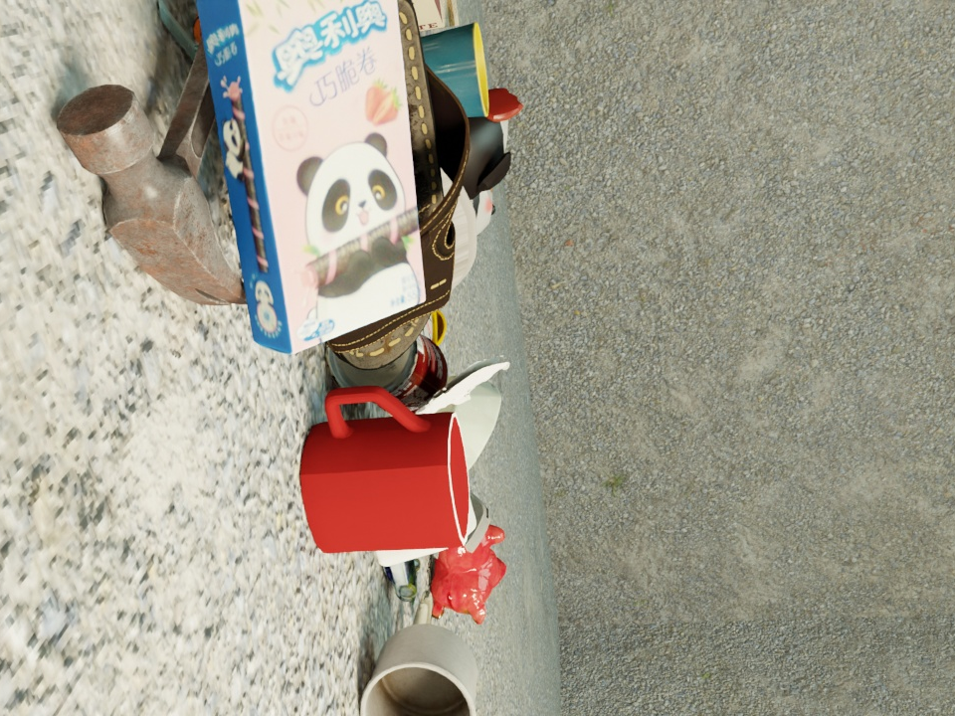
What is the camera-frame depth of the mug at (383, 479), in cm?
60.4
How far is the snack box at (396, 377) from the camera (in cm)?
71.2
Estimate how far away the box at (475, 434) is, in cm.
71.2
